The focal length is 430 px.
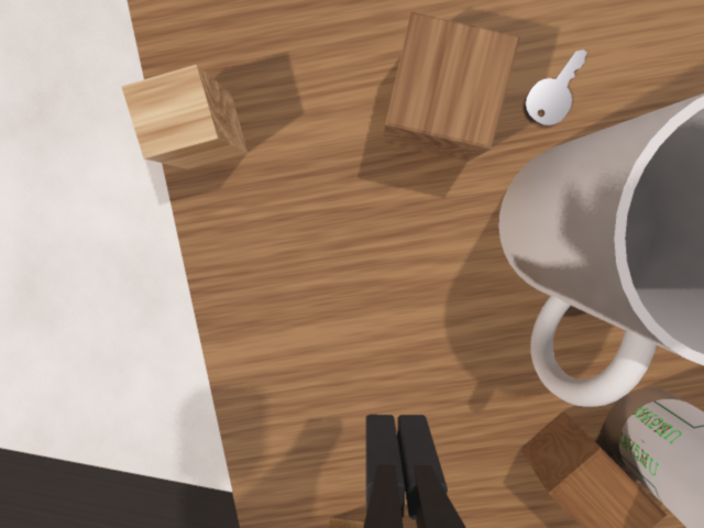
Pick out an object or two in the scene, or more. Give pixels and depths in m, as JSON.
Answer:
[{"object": "key", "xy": [553, 94], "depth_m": 0.221}, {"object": "mug", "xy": [685, 237], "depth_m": 0.203}, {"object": "block", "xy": [449, 87], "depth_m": 0.181}]

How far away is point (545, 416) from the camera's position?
0.24 meters

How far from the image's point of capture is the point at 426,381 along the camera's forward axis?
0.24 meters

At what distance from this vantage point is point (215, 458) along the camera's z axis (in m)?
0.26

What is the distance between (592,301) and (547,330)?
2.22 inches

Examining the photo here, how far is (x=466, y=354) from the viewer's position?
242mm

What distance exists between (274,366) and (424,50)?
0.595 ft

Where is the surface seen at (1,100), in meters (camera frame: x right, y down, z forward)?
(-0.192, -0.090, 0.238)

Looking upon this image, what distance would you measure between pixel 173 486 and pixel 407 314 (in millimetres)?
544

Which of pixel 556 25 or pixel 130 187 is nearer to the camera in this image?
pixel 556 25

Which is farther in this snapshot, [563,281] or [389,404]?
[389,404]

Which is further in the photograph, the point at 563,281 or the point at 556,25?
the point at 556,25

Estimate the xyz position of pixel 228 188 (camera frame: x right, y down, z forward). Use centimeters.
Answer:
(-6.8, -4.2, 23.7)

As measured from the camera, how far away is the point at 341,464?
9.99 inches

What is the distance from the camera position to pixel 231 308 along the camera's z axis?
245 millimetres

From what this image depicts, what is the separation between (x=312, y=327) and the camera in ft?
0.80

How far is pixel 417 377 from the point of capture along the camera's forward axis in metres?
0.24

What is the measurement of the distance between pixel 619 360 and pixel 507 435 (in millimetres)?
123
